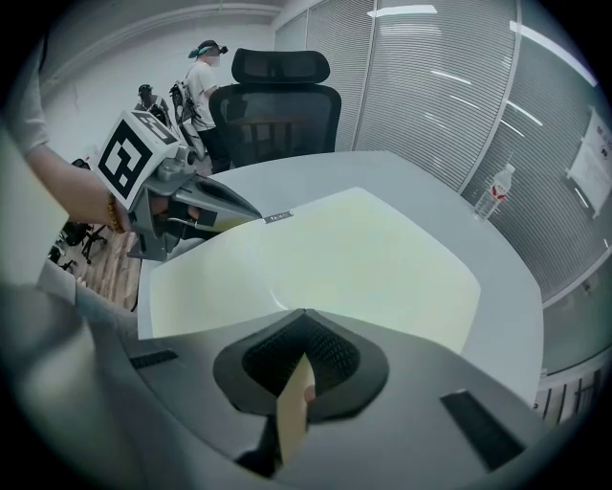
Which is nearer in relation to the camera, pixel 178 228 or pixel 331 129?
pixel 178 228

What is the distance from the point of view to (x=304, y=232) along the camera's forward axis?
0.169 meters

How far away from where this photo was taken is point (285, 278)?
13.9 cm

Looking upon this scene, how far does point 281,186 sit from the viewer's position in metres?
0.318

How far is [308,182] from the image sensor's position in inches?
13.32

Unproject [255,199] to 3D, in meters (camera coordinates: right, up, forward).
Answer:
(-0.108, 0.086, 0.280)

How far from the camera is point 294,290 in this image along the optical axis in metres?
0.134

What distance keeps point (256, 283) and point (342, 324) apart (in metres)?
0.090

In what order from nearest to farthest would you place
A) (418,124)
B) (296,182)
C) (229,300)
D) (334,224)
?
(229,300) < (334,224) < (296,182) < (418,124)

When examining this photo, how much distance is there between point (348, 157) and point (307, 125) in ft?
0.688

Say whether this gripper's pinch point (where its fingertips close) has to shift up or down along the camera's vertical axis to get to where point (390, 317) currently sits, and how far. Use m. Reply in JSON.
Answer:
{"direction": "down", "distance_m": 0.021}

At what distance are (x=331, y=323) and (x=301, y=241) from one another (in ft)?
0.312

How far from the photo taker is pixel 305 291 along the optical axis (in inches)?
5.26

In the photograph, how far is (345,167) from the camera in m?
0.421

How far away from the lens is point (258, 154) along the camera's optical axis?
467mm

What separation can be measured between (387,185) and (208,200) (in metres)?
0.432

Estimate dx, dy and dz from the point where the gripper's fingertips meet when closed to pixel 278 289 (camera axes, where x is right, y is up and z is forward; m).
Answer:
(-0.022, 0.007, 0.027)

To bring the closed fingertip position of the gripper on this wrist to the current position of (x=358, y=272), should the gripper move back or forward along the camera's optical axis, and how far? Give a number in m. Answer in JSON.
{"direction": "forward", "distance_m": 0.036}

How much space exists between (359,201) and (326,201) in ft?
0.184

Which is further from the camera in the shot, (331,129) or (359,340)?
(331,129)

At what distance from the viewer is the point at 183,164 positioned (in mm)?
116

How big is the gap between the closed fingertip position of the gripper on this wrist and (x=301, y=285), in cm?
3.1

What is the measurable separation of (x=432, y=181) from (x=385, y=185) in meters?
0.311

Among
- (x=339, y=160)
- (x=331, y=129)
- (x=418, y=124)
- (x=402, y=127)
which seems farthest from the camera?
(x=402, y=127)

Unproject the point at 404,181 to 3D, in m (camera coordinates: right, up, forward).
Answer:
(0.322, 0.201, 0.412)

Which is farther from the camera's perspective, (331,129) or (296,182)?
(331,129)

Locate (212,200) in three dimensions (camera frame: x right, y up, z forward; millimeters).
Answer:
(-106, 46, 141)
